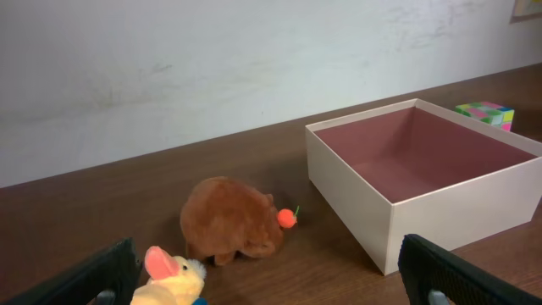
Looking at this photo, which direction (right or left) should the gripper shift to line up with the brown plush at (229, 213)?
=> left
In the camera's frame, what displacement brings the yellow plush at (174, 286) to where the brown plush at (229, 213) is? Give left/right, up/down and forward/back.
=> 4.2 centimetres right, then 5.6 centimetres up, then 4.2 centimetres forward
